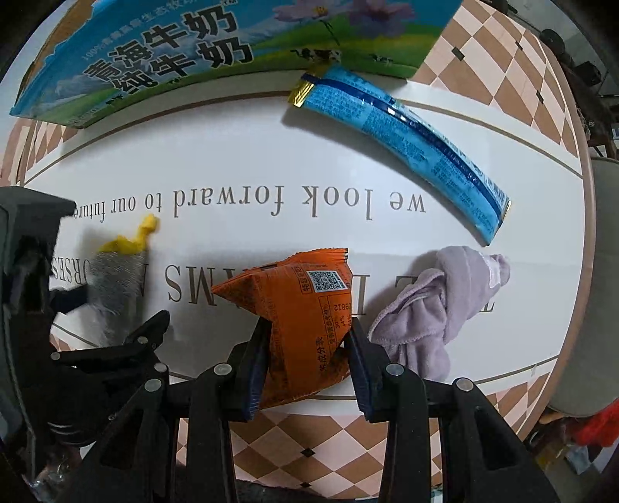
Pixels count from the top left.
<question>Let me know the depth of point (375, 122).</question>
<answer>4.6in</answer>
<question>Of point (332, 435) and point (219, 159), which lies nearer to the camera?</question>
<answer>Point (219, 159)</answer>
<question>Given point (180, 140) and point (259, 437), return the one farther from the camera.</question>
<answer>Point (259, 437)</answer>
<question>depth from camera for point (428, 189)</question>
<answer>5.5in</answer>
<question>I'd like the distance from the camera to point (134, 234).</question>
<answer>6.0in</answer>
